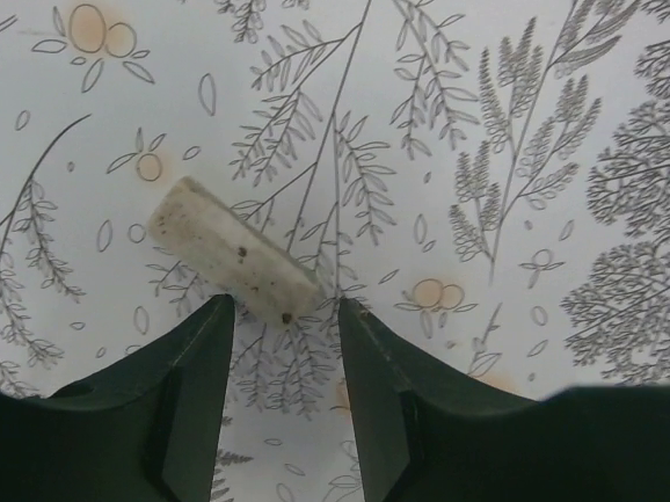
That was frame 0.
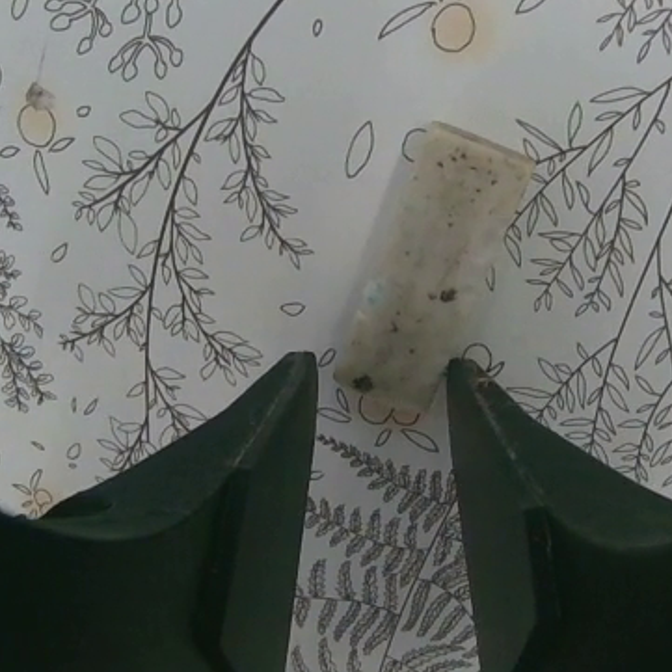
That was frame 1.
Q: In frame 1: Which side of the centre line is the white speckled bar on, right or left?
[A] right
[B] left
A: A
